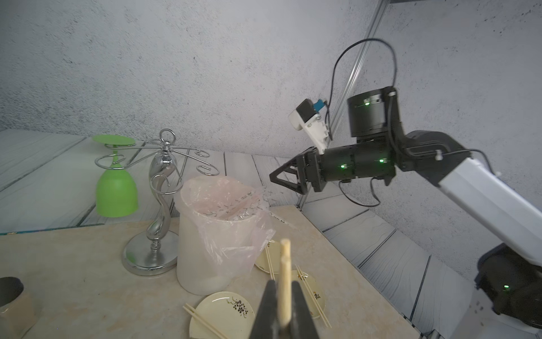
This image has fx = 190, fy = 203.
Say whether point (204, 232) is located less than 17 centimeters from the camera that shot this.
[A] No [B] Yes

[A] No

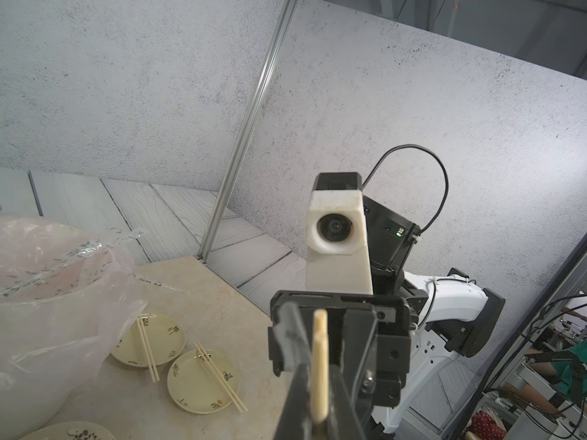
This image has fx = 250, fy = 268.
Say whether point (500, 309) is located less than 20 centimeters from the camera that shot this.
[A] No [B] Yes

[A] No

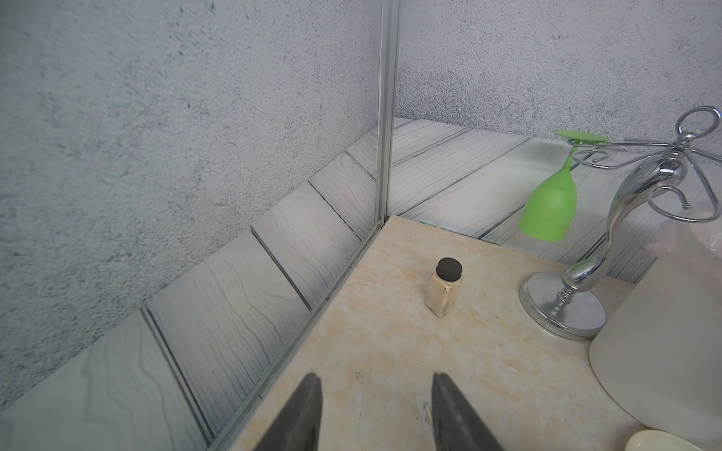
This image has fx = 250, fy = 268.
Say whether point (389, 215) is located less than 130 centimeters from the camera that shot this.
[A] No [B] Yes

[B] Yes

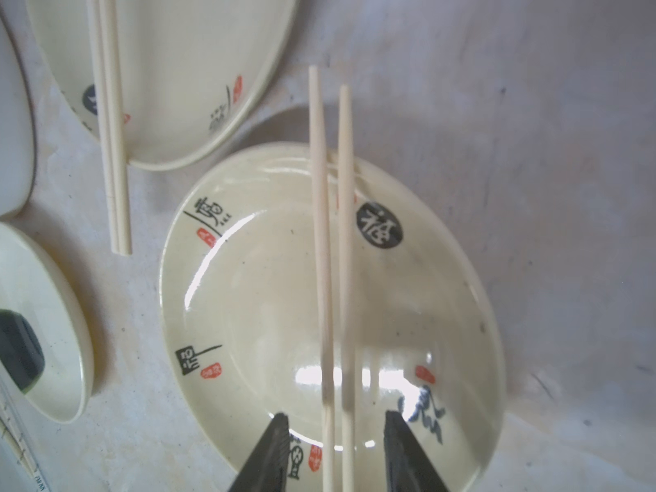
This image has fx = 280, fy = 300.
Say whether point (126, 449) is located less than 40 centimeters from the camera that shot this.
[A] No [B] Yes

[B] Yes

